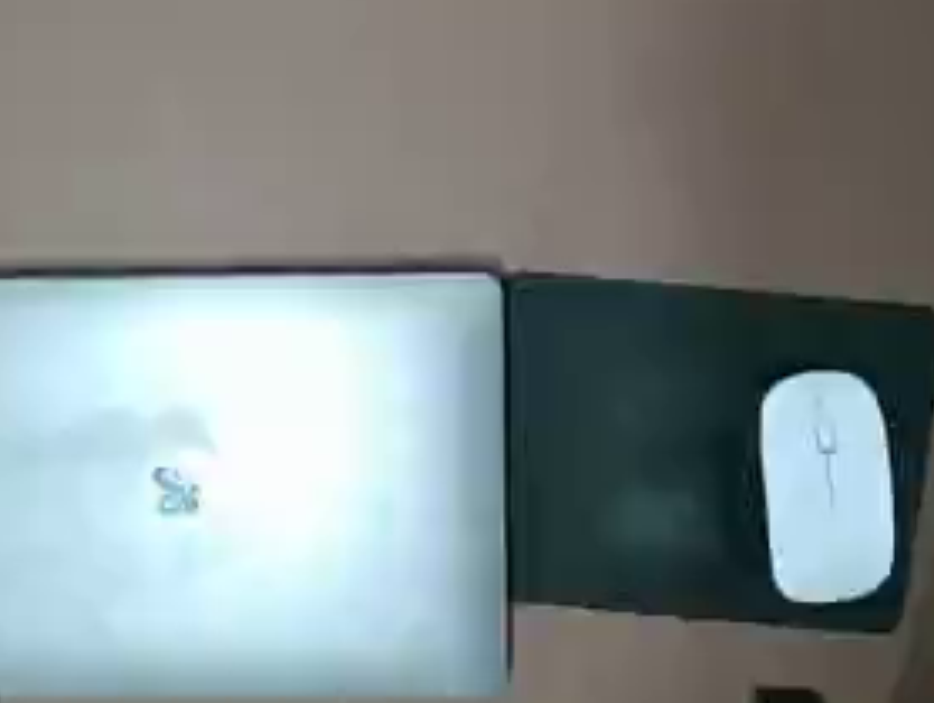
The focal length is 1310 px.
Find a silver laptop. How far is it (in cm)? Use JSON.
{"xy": [166, 486], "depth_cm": 61.9}
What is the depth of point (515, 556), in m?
0.629
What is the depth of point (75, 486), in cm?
62.0
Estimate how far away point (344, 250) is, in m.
0.605
